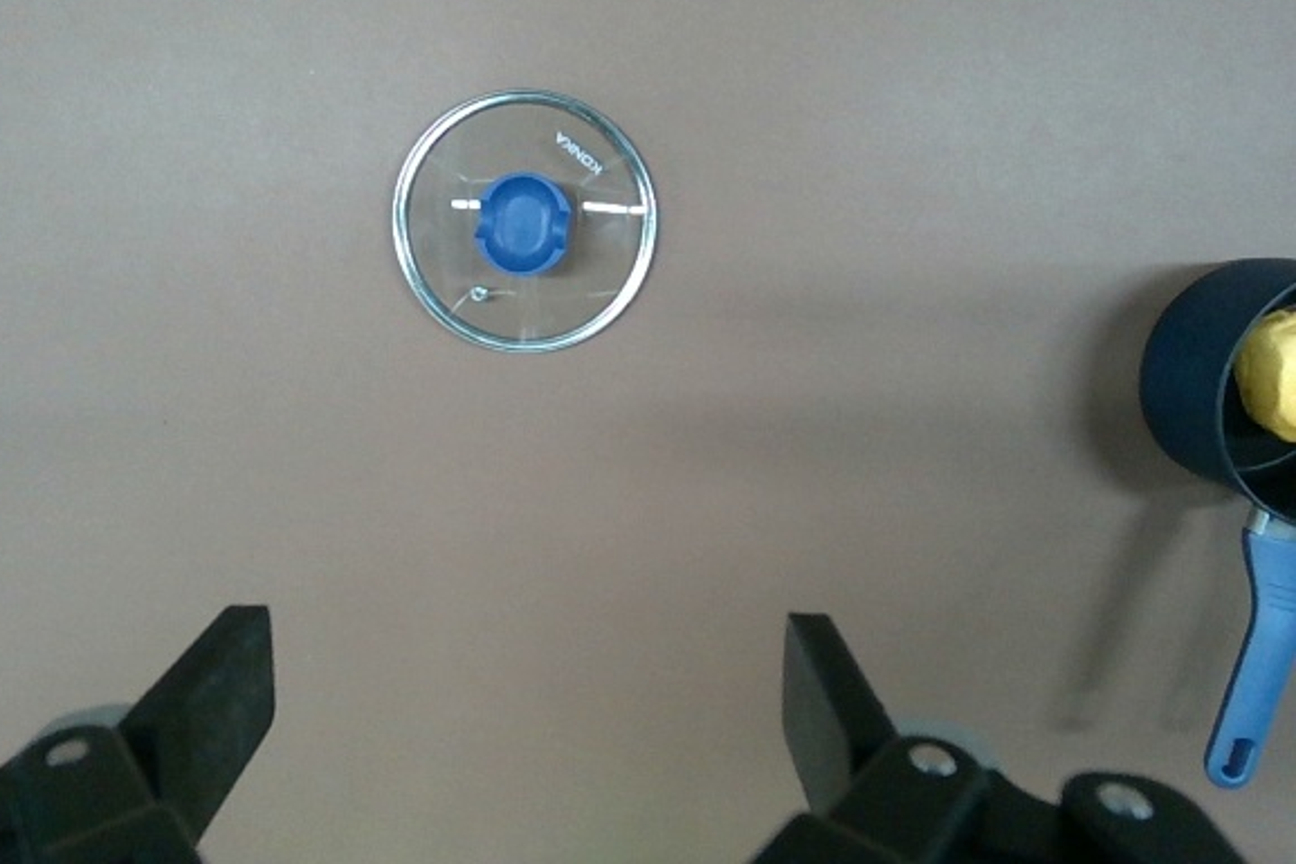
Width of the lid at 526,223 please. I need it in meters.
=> 0.172 meters
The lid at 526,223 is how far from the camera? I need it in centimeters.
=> 52.0 centimeters
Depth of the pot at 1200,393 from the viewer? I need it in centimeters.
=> 53.5 centimeters
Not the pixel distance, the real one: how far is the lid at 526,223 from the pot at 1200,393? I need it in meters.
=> 0.429 meters
